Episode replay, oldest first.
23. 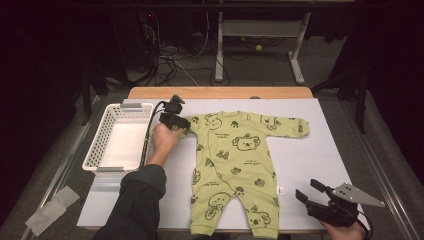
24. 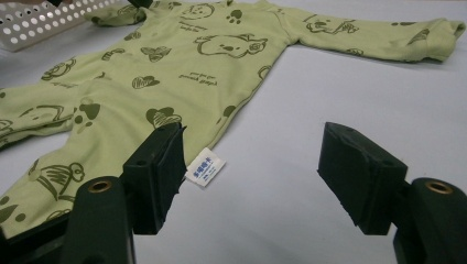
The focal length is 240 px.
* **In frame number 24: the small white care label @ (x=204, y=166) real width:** 1.0 inches
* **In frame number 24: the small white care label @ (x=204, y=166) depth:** 6.7 inches
